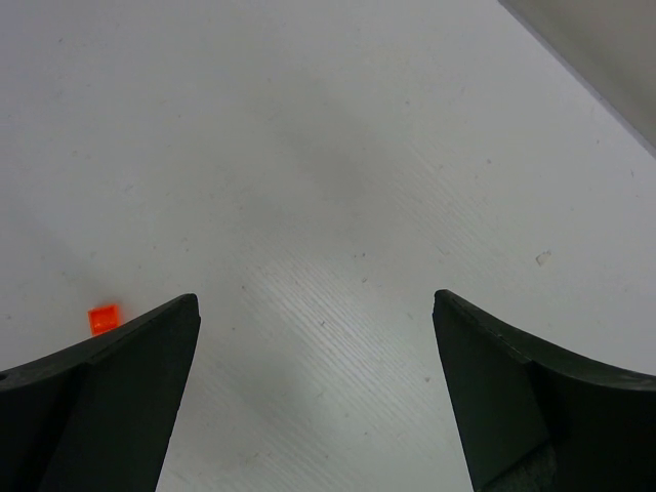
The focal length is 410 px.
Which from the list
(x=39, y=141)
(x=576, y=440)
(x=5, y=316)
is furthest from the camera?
(x=39, y=141)

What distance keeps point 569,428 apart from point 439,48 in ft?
1.207

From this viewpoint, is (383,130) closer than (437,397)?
No

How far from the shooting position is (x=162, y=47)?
0.985ft

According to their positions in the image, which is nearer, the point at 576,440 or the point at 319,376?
the point at 576,440

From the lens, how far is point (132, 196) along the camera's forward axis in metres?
0.273

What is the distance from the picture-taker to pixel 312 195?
0.302 m

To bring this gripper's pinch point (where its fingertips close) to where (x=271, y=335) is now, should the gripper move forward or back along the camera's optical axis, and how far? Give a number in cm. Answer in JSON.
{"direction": "forward", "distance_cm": 12.5}

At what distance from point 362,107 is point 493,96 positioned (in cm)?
12.9

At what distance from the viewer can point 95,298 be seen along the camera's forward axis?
25.4cm

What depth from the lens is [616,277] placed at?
1.161 feet

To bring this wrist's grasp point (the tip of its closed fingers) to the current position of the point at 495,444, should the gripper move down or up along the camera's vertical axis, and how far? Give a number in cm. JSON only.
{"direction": "down", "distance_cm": 2.7}

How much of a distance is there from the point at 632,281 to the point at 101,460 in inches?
16.52

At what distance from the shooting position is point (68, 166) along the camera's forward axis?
0.267 meters

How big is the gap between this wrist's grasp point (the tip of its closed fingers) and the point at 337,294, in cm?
14.3

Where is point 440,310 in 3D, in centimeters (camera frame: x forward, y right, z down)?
(14.0, 3.8, 2.1)

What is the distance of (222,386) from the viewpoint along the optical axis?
0.855ft

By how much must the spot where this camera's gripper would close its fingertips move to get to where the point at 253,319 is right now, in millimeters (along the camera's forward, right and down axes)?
(125, -46, 28)

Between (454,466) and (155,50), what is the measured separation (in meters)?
0.373

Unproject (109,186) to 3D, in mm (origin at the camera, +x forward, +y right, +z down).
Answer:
(271, -149, -42)

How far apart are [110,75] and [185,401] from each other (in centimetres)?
23.2

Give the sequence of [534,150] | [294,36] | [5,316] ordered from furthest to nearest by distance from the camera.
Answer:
[534,150], [294,36], [5,316]

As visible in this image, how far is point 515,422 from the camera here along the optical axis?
0.084 metres

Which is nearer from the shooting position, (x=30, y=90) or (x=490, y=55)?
(x=30, y=90)

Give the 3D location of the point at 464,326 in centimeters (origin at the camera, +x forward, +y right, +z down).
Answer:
(11.4, 3.8, 2.2)

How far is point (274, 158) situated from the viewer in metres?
0.302

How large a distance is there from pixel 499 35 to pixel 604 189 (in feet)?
0.575
